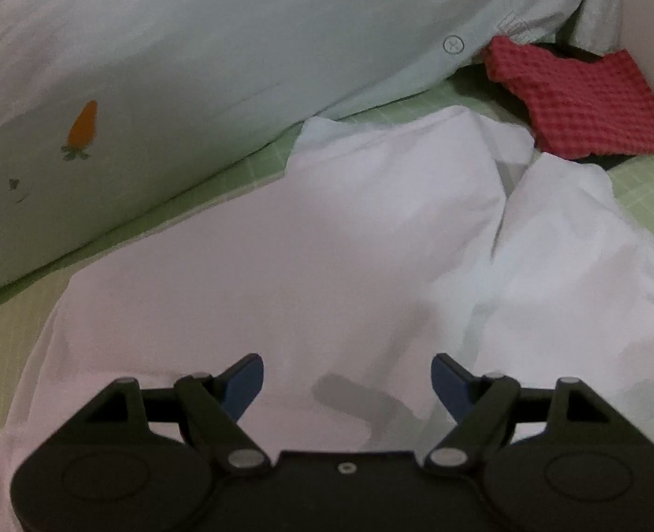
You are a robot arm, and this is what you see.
**Using depth, how far is the surface at <375, 23> from the surface at <167, 116> (m)? Answer in JSON.**
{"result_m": 0.232}

**Which object lies further away from the lens, the surface at <145, 162> or the surface at <315, 258>? Answer in JSON.**
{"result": "surface at <145, 162>"}

**From where the camera sits, does the surface at <564, 71> lie nearer than the surface at <562, 215>? Answer in JSON.**
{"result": false}

**What distance separates the surface at <167, 116> from the camera (m)? Answer in JSON.**
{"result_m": 0.293}

**the depth at the surface at <119, 205> (m)? Answer in JSON.**
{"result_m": 0.353}

**Could you estimate how far the surface at <375, 23> is from the camera (m)? Answer in JSON.**
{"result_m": 0.295}

